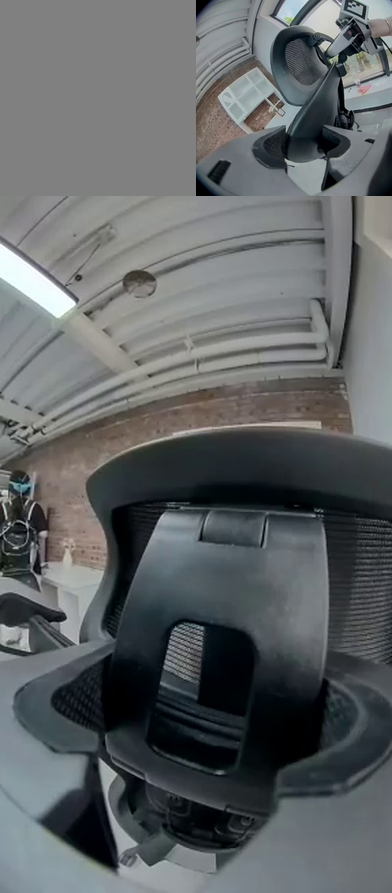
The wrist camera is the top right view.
Input: Depth of pixel (284,113) from the viewer? Use m.
Output: 1.160 metres
Input: Compute the depth of pixel (254,112) in camera coordinates. Use m.
Output: 1.186 metres
Input: How far is pixel (248,83) from where the picture was taken? Use m.
Output: 1.044 metres
Input: From this vantage point, how far off is pixel (251,100)? Use m.
Output: 1.064 metres
